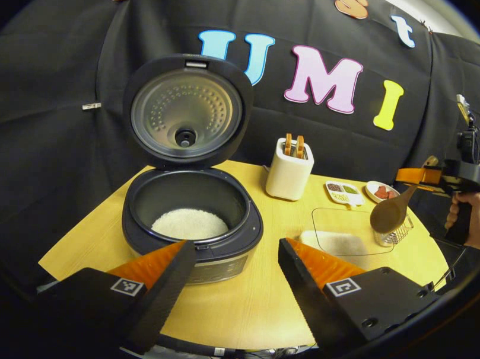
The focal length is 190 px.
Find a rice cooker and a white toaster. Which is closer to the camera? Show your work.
Rice cooker: pixel (190, 236), depth ≈ 33.9 cm
White toaster: pixel (289, 170), depth ≈ 55.5 cm
Depths: 33.9 < 55.5
Answer: rice cooker
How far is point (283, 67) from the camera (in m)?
0.716
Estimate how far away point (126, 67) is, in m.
0.708
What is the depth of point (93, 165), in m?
0.750
